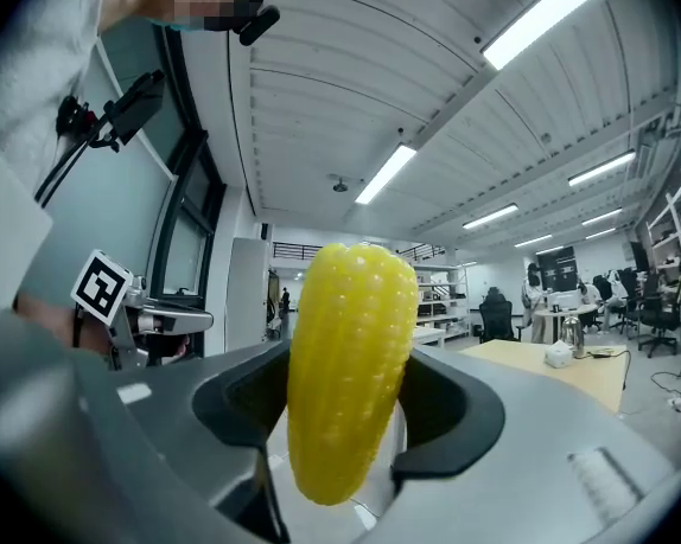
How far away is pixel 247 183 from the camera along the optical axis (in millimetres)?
2201

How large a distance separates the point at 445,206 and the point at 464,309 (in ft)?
9.056

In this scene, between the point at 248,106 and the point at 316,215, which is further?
the point at 316,215

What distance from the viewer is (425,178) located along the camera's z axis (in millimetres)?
2327

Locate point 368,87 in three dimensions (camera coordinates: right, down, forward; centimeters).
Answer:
(23.0, -158.4, 106.8)

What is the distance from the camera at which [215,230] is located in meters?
1.976

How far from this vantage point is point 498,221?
10.982ft

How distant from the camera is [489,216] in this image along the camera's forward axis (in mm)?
2616

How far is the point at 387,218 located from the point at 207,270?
3.496m

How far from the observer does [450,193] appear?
2.647m

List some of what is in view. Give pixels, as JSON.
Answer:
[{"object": "yellow plastic-looking corn cob", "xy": [348, 373]}]

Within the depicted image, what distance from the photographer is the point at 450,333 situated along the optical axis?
3.890m

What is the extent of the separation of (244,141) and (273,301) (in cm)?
290.5

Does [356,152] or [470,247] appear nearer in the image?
[356,152]

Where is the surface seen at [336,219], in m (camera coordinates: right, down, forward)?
(-0.096, -1.158, 3.861)

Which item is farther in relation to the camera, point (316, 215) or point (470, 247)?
point (470, 247)

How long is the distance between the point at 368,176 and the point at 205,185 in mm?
2204

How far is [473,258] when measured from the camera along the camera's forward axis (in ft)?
17.269
